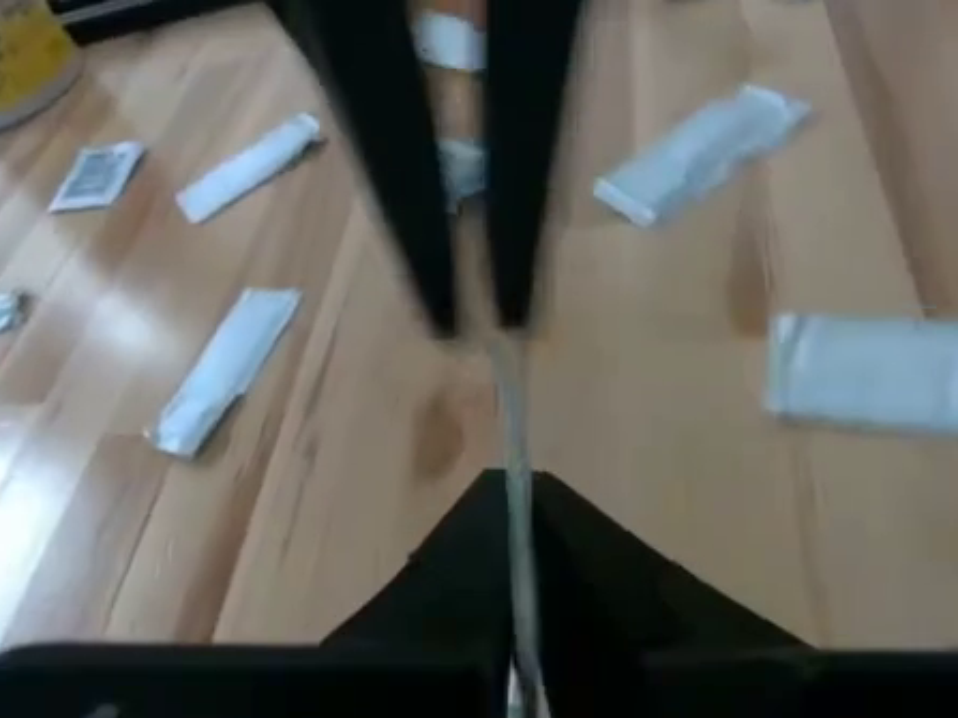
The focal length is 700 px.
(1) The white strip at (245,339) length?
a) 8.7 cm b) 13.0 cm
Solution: a
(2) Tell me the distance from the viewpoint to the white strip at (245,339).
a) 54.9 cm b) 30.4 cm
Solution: b
